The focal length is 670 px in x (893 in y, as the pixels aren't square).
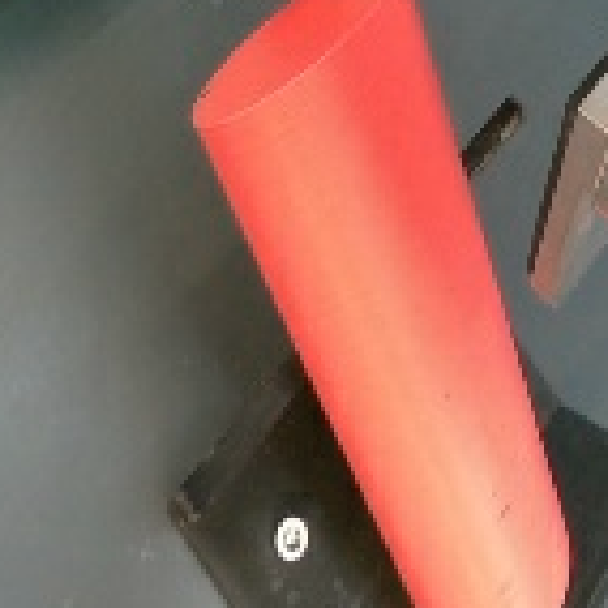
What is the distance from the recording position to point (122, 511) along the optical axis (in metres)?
0.213

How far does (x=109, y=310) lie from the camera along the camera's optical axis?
0.732 feet

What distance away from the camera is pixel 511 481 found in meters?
0.172

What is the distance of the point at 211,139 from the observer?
0.126 m

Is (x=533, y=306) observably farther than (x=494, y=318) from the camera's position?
Yes

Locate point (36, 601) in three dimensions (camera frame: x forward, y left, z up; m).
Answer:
(0.205, 0.076, -0.063)

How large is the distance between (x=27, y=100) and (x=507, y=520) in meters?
0.182

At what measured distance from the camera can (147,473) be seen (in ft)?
0.712

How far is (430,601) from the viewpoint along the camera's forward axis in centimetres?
18.5

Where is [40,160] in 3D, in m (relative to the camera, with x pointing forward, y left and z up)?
(0.227, 0.087, 0.036)

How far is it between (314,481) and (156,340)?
0.062 metres

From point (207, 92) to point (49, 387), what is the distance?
0.361 ft

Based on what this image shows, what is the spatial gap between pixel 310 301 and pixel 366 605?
106mm

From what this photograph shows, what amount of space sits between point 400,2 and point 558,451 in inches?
5.99

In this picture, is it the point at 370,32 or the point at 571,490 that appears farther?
the point at 571,490

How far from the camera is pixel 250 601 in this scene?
210 mm

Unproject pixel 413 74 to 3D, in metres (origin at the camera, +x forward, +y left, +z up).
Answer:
(0.132, -0.022, 0.035)

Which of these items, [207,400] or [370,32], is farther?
[207,400]

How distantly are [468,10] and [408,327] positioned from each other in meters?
0.172

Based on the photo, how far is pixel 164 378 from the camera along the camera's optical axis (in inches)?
8.78

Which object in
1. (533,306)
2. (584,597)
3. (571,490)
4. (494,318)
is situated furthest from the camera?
(533,306)

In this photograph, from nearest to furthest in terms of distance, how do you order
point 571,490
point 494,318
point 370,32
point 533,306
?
point 370,32, point 494,318, point 571,490, point 533,306

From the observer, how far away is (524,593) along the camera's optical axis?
0.608 feet
